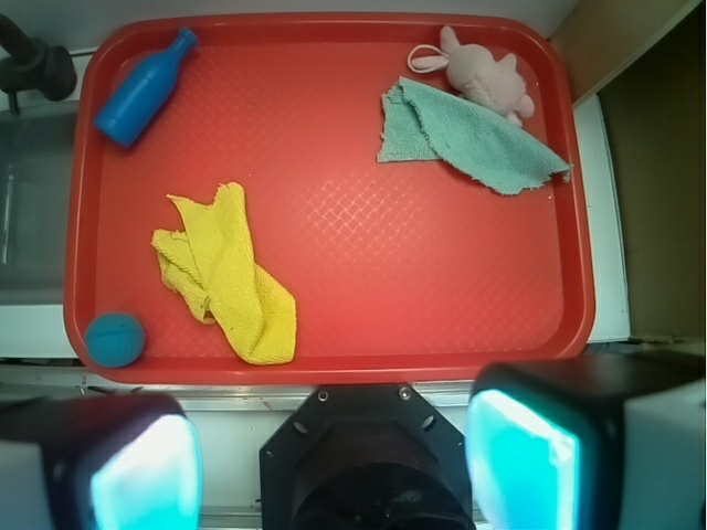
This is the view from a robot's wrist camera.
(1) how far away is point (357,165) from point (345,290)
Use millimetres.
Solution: 105
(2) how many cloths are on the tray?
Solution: Two cloths
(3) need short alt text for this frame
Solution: Overhead view of a red tray holding a few household items and a soft toy.
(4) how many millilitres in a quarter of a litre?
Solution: A quarter of a litre is 250 millilitres.
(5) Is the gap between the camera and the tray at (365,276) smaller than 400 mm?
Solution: Yes.
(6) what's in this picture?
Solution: A gripper's view of a red tray with some cloths, a blue bottle-shaped object, a ball and a pale pink plush toy on it.
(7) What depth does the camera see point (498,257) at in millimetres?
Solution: 298
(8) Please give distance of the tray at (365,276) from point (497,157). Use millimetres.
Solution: 149
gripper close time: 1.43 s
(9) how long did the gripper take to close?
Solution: The gripper took 1.43 s to close.
